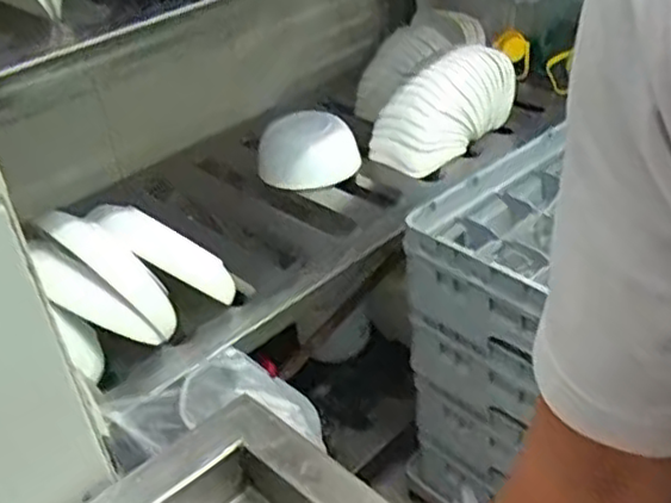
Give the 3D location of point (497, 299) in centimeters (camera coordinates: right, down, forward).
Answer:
(20.6, 6.1, 100.4)

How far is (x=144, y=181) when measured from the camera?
1368mm

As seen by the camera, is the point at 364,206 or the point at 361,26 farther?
the point at 361,26

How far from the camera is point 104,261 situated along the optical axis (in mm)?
1018

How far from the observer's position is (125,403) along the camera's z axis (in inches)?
36.50

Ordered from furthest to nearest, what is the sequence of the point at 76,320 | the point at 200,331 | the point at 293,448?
the point at 200,331 → the point at 76,320 → the point at 293,448

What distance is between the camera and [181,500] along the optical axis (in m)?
0.58

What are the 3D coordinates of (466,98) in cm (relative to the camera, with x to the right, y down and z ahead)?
(21.8, -25.4, 130.9)

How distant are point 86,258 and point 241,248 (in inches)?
20.99

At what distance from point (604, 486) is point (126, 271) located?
0.81 meters

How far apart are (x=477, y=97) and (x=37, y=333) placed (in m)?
0.94

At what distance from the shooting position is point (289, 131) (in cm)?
131.0

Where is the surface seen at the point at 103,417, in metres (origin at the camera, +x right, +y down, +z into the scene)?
(-0.262, 0.188, 0.905)

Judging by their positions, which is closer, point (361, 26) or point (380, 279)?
point (380, 279)

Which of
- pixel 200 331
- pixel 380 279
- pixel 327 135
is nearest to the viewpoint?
pixel 200 331

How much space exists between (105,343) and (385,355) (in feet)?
2.10

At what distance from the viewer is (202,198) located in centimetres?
143.4

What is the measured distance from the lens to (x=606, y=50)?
0.27m

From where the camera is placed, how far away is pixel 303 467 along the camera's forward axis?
0.58m

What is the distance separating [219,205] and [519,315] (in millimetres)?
654

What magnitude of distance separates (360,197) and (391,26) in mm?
455

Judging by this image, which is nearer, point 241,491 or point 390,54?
point 241,491

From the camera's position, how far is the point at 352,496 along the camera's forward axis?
1.839 ft
